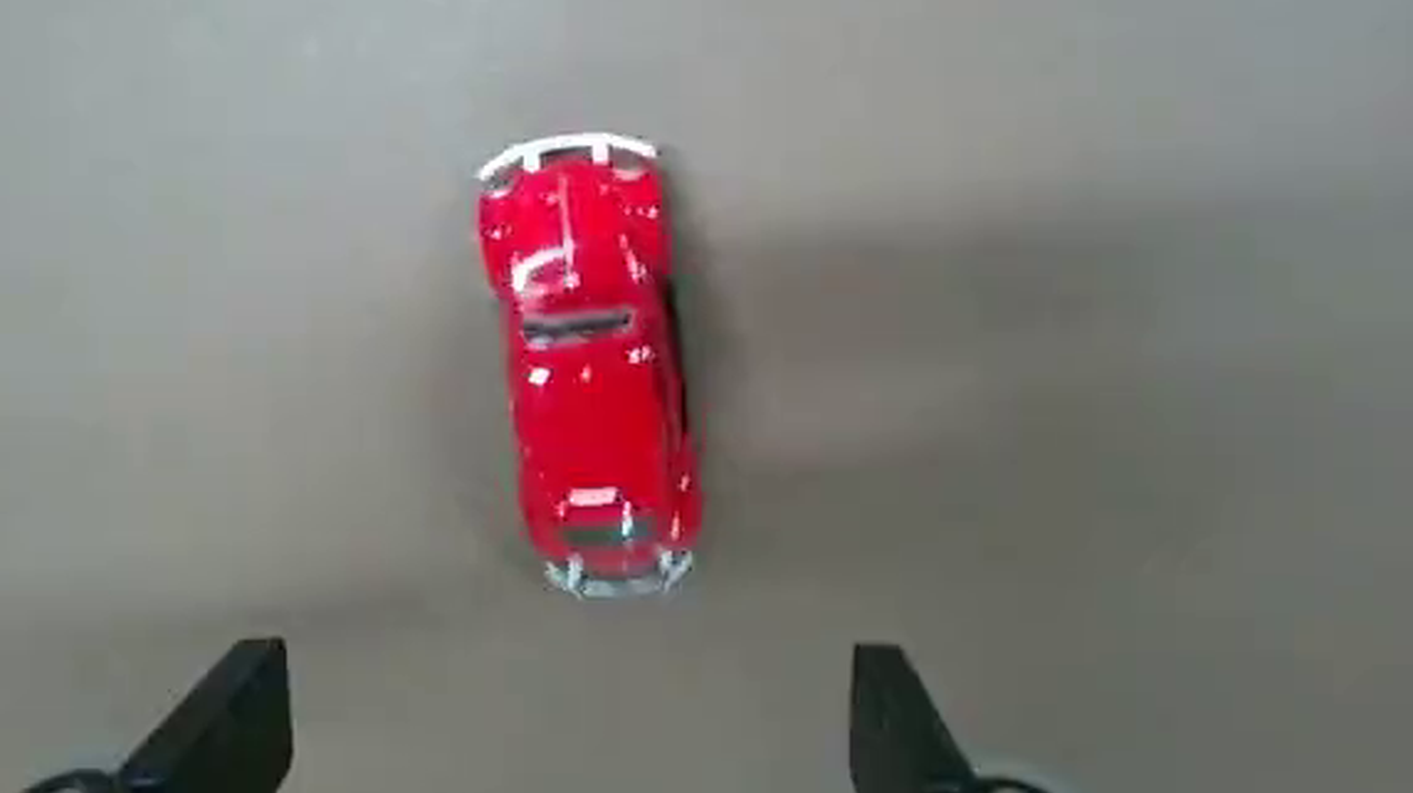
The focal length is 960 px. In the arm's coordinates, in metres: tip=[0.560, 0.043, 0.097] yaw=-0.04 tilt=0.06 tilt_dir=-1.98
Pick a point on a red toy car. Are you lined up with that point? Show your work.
Red toy car: at (576, 240)
Where the gripper would land: (602, 513)
Gap right in the picture ≈ -0.006 m
Gap up in the picture ≈ 0.063 m
Picture right, in the arm's axes = (cos(yaw), sin(yaw)) = (cos(-0.04), sin(-0.04)) = (0.999, -0.040)
Picture up, in the arm's axes = (-sin(yaw), cos(yaw)) = (0.040, 0.999)
Move = gap right × picture right + gap up × picture up = -0.006 × (0.999, -0.040) + 0.063 × (0.040, 0.999) = (-0.003, 0.063) m
New position = tip + move = (0.560, 0.043) + (-0.003, 0.063) = (0.557, 0.106) m
Distance to move = √((-0.003)² + 0.063²) = 0.063 m
Lined up (within 0.02 m)? 0.063 ≥ 0.02, so no
